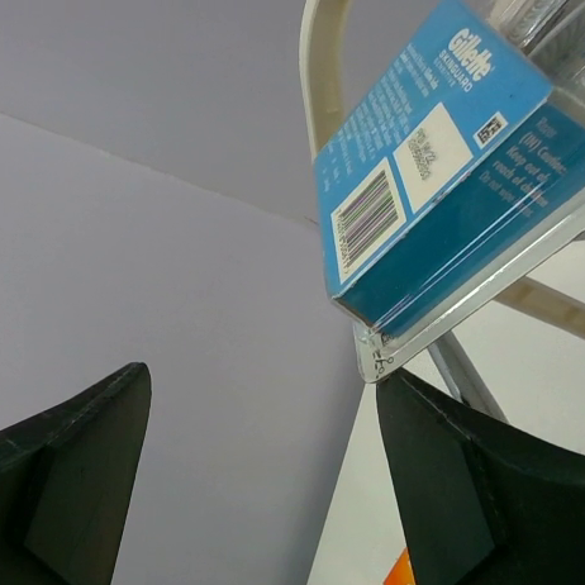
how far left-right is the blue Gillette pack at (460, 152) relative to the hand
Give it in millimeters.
45 mm right
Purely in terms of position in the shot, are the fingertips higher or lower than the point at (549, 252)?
lower
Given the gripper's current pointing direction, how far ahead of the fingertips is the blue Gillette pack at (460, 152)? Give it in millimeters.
11 mm
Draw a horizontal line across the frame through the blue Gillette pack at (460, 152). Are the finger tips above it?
no
